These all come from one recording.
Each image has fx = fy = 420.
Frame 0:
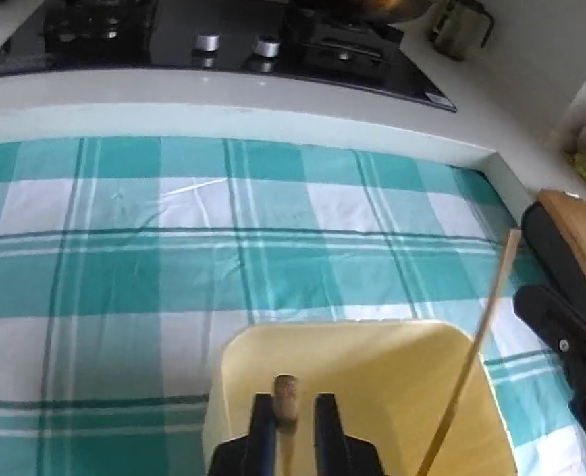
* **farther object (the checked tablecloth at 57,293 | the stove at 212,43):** the stove
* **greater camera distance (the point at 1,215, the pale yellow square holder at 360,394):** the point at 1,215
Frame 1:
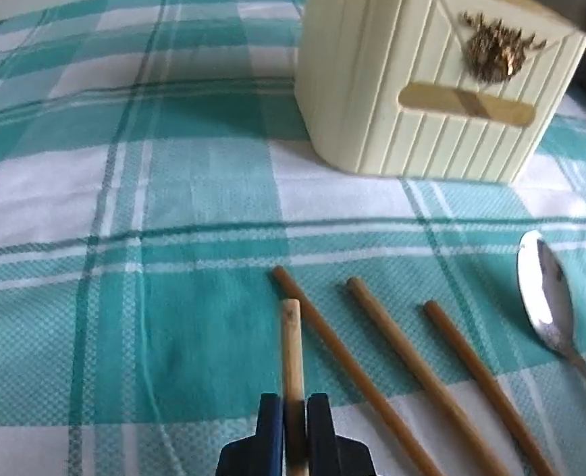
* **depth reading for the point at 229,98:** 0.30m
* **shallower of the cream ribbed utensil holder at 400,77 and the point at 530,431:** the point at 530,431
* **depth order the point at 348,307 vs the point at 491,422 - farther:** the point at 348,307
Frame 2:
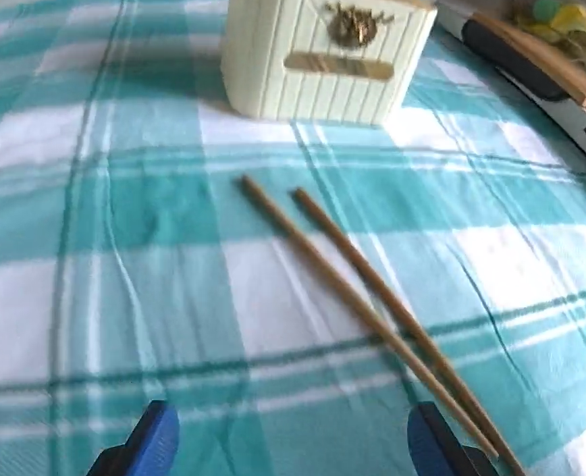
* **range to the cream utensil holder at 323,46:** 0.31m
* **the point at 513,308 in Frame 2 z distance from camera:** 0.26m
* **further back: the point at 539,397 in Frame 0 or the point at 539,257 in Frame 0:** the point at 539,257 in Frame 0
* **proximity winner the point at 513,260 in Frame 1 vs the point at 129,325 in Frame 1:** the point at 129,325 in Frame 1
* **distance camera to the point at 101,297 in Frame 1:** 0.17m
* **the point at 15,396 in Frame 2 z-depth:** 0.16m
